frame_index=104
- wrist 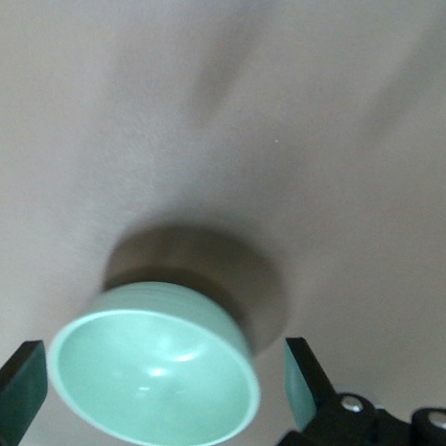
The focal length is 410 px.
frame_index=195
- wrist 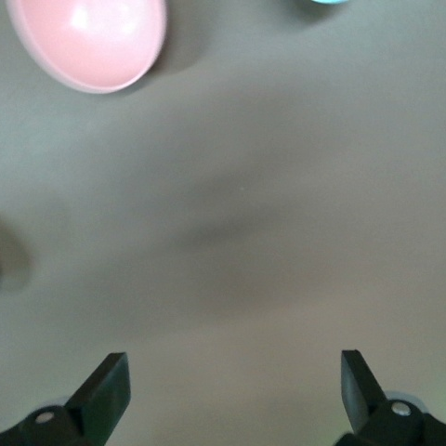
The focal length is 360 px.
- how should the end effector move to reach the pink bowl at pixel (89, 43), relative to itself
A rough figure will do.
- Left: 0.16 m; up: 0.22 m; forward: 0.22 m
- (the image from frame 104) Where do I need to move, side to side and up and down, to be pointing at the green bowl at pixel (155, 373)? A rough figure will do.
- Left: 0.02 m; down: 0.08 m
